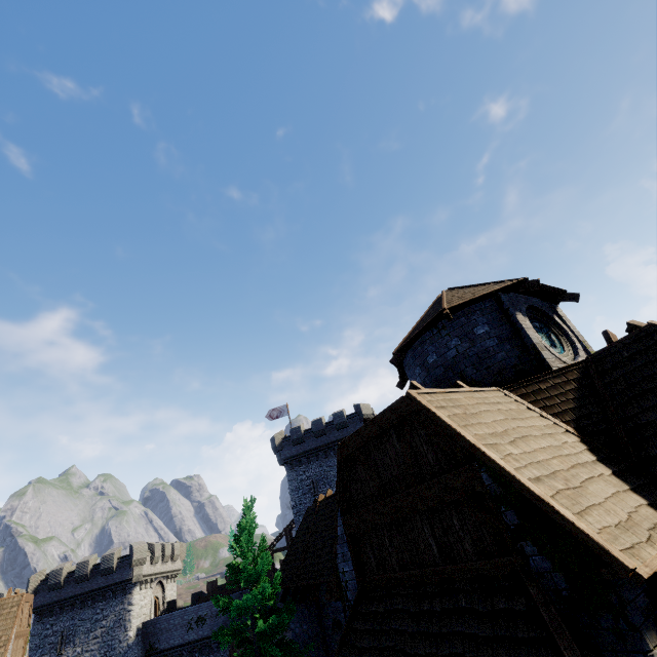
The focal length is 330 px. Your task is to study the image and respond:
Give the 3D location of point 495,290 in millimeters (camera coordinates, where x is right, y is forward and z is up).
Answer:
(4884, 9617, 1127)

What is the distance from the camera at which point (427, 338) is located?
10523mm

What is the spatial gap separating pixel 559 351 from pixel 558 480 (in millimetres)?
6311

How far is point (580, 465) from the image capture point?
552 cm

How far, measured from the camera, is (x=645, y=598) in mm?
3789

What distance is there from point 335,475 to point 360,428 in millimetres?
28745

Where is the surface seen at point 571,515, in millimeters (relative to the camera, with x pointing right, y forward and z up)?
(3043, 4117, -2348)

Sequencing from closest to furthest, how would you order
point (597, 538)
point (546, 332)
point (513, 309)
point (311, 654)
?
point (597, 538) < point (513, 309) < point (546, 332) < point (311, 654)

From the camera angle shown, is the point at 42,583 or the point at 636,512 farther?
the point at 42,583

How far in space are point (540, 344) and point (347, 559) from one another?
738cm

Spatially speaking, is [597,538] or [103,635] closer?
[597,538]

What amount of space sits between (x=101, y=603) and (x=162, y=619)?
634cm

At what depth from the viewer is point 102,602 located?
107ft

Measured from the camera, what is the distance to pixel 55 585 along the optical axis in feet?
108

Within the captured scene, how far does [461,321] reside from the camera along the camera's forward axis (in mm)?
9859

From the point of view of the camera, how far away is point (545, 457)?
5.43 meters

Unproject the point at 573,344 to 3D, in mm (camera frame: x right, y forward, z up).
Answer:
(7634, 10242, -496)

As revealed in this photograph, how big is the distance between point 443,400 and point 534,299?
6.69 meters

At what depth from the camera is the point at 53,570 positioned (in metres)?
33.5

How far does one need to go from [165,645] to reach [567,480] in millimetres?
43365

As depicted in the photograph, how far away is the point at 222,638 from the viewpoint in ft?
43.8

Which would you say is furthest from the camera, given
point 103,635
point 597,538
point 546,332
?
point 103,635

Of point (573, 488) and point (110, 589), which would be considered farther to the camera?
point (110, 589)
